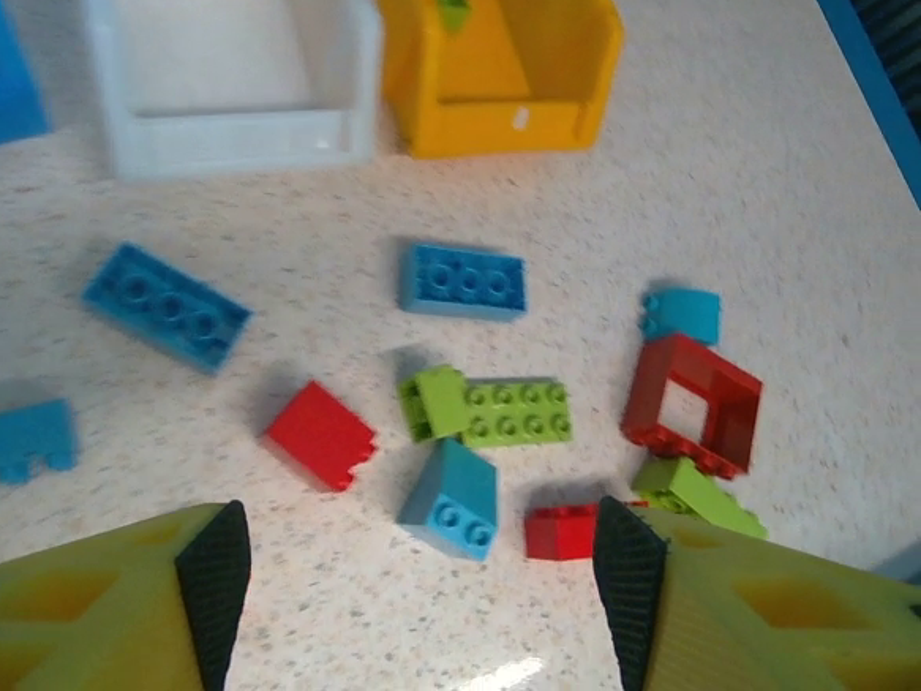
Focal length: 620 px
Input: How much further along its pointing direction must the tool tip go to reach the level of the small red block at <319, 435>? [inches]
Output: 5.5 inches
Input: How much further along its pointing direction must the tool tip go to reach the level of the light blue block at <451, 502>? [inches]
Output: 5.2 inches
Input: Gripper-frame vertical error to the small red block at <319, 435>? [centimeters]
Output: 9.3 centimeters down
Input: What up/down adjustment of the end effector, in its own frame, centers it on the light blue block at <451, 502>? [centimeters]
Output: 12.1 centimeters down
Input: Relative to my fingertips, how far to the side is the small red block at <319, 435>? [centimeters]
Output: 4.4 centimeters to the left
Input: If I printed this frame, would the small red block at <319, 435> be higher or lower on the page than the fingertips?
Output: higher
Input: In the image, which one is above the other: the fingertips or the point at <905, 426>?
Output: the point at <905, 426>
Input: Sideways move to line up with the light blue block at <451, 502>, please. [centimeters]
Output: 1.2 centimeters to the right
